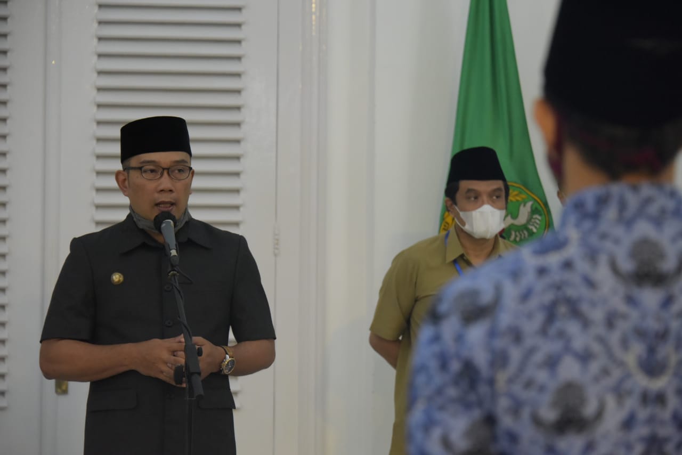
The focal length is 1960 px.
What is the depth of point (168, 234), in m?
4.22
